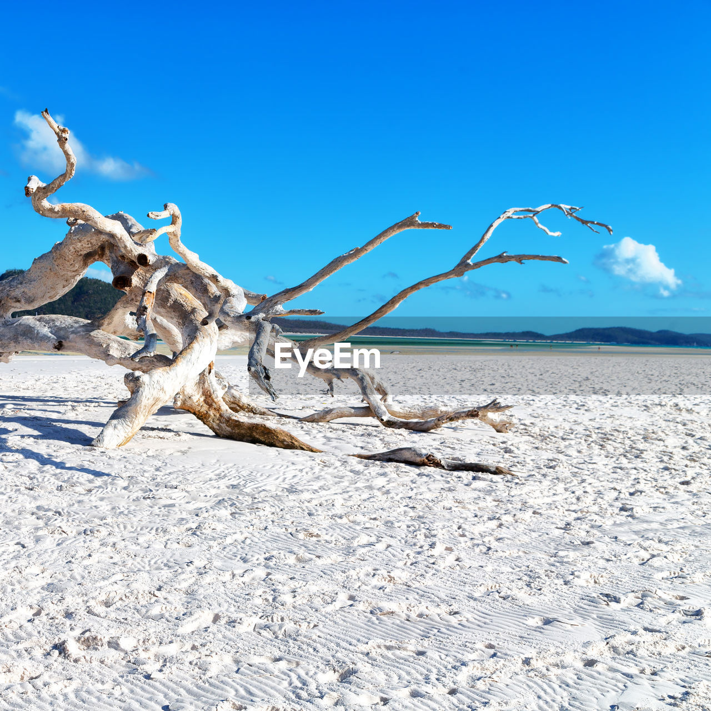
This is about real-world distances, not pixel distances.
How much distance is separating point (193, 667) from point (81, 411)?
6023 mm

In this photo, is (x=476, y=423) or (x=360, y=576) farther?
(x=476, y=423)

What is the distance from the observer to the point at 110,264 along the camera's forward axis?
664 cm

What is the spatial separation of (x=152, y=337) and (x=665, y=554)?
4788 millimetres

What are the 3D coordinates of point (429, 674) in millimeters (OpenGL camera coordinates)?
(280, -1216, -2236)

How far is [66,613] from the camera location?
253 cm

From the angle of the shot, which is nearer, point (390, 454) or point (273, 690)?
point (273, 690)

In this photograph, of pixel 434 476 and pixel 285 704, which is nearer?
pixel 285 704

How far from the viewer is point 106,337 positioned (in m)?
6.70

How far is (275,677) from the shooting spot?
7.13 feet

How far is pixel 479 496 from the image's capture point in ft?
15.4

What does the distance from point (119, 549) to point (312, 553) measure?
107 centimetres

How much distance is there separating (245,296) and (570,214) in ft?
14.5

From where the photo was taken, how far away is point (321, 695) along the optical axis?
208 centimetres

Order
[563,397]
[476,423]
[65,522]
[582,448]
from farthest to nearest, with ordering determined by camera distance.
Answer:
[563,397] → [476,423] → [582,448] → [65,522]

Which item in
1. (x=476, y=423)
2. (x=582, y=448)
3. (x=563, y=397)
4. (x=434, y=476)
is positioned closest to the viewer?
(x=434, y=476)

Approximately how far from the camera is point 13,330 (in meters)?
6.89

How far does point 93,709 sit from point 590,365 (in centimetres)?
2242

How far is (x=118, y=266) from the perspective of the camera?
21.6ft

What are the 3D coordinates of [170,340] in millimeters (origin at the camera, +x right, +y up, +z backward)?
(-2353, 188, -7477)

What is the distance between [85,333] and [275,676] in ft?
18.1

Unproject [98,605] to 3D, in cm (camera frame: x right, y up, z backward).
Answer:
(-115, -112, -262)

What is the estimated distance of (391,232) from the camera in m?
6.98
